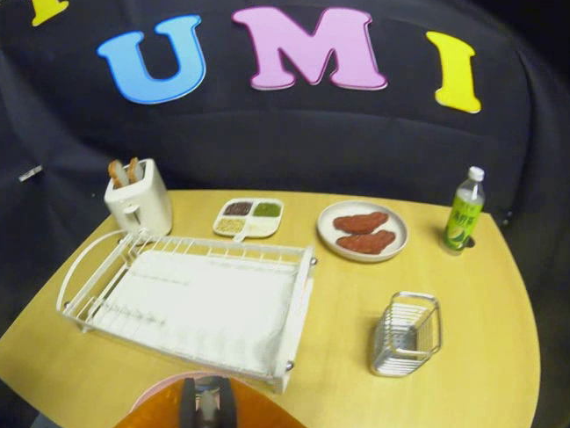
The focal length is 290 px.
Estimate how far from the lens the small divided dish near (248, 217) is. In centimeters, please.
Roughly 69.1 centimeters from the viewpoint.

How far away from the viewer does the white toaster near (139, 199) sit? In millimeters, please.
Roughly 561 millimeters from the viewpoint.

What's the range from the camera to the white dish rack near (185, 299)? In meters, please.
Roughly 0.466 meters.

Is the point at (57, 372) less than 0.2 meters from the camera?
No.

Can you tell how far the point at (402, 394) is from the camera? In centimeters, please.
The depth is 30.7 centimeters.

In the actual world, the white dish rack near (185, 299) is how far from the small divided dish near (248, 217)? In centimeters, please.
Estimated: 29.1 centimeters.

